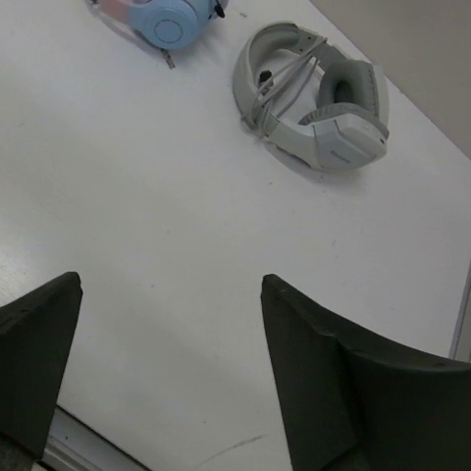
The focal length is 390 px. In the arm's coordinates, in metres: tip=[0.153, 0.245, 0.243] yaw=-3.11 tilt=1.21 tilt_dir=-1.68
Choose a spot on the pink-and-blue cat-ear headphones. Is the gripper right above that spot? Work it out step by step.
Pink-and-blue cat-ear headphones: pixel (170, 24)
Spot straight below the gripper: (90, 326)
Gap right in the picture ~ 0.054 m
Gap up in the picture ~ 0.330 m
Picture right, in the arm's axes = (cos(yaw), sin(yaw)) = (cos(-3.11), sin(-3.11)) = (-1.000, -0.032)
Picture up, in the arm's axes = (-sin(yaw), cos(yaw)) = (0.032, -1.000)
Move = gap right * picture right + gap up * picture up = 0.054 * (-1.000, -0.032) + 0.330 * (0.032, -1.000) = (-0.043, -0.332) m
Target = tip + move = (0.153, 0.245) + (-0.043, -0.332) = (0.110, -0.087) m
Distance to move = sqrt((-0.043)**2 + (-0.332)**2) = 0.335 m
Lined up (within 0.02 m)? 0.335 >= 0.02, so no
